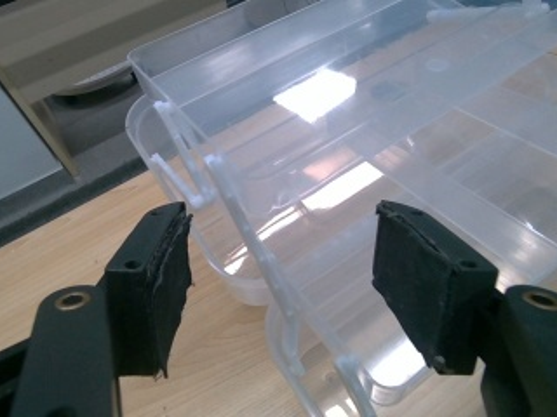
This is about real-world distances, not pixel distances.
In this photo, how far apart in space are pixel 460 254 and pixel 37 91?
141.0 cm

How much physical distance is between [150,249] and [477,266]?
0.211 feet

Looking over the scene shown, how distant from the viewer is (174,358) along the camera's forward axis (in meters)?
0.302

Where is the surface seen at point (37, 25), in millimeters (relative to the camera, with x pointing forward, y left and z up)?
(1061, 722, 551)

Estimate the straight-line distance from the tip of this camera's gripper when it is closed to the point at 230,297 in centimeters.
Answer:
23.3

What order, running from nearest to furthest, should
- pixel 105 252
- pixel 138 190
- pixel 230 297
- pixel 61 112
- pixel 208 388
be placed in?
pixel 208 388
pixel 230 297
pixel 105 252
pixel 138 190
pixel 61 112

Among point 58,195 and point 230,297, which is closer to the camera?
point 230,297

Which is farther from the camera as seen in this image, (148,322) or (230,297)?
(230,297)

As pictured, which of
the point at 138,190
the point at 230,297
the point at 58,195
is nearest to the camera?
the point at 230,297

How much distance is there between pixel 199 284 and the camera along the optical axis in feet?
1.128

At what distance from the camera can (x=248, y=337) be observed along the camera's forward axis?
0.308 meters

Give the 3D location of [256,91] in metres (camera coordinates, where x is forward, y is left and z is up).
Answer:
(0.232, 0.014, 0.072)

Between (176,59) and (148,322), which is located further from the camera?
(176,59)

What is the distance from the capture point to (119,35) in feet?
3.978

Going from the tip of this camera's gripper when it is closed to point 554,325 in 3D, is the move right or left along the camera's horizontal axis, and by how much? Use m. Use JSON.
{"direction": "right", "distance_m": 0.044}

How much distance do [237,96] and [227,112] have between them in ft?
0.041

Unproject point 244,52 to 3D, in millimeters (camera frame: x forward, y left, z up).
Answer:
(236, 22, 98)

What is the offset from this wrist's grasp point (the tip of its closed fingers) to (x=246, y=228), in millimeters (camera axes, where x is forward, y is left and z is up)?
(54, 14, -2)

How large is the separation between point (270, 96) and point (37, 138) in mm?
1289

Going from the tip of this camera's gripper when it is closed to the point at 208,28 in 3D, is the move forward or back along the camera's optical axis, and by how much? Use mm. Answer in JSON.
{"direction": "forward", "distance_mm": 137}

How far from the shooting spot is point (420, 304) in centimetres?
8.5

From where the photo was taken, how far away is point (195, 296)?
0.337m

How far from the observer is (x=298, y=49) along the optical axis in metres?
0.246

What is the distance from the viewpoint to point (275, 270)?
0.180 metres

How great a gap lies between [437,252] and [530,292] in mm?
16

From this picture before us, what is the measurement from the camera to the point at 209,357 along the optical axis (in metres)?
0.300
